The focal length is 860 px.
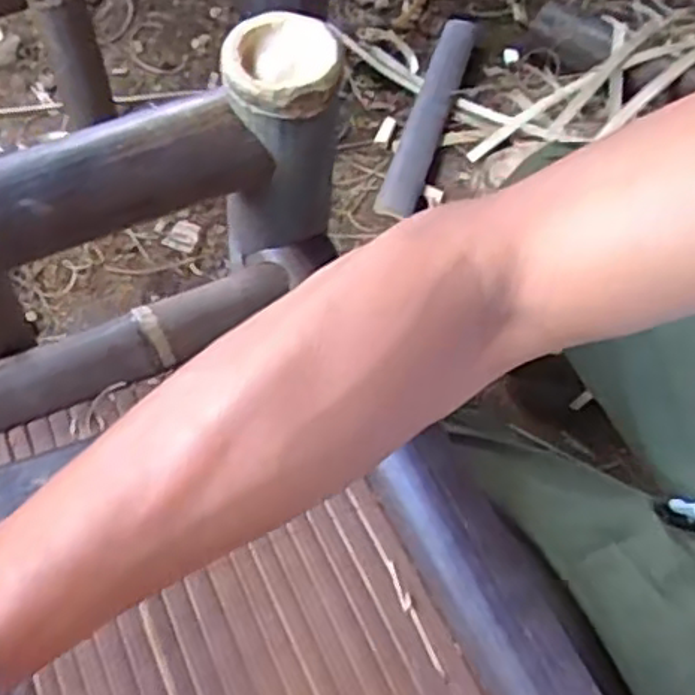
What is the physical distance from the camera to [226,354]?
1.000ft

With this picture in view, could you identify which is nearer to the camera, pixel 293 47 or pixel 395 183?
pixel 293 47

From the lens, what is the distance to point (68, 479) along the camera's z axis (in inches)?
11.56

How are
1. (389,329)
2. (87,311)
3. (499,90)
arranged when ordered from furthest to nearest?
(499,90)
(87,311)
(389,329)

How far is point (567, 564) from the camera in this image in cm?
53.7

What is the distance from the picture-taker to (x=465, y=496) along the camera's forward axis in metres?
0.534

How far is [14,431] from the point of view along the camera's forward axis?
1.743 feet

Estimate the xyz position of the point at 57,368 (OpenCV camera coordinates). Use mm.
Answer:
(-186, 13, 537)

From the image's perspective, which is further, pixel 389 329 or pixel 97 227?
pixel 97 227

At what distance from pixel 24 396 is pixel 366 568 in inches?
9.39

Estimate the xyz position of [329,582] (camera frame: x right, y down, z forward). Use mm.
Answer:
(-11, 136, 499)

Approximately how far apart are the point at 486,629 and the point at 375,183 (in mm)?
660

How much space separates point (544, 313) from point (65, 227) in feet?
0.981

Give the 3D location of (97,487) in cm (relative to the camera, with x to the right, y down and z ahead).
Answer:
(-8.5, 4.8, 28.7)

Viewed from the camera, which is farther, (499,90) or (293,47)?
(499,90)

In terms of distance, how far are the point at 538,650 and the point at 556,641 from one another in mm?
13

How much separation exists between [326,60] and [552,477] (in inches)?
12.41

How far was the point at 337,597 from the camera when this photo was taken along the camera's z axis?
1.628ft

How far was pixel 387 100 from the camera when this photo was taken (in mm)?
1105

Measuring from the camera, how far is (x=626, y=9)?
1.206 metres

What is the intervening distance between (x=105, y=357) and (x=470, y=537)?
0.829 feet

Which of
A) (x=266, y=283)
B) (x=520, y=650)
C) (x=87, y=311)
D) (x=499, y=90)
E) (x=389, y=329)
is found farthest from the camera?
(x=499, y=90)

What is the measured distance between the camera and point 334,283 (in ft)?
1.009
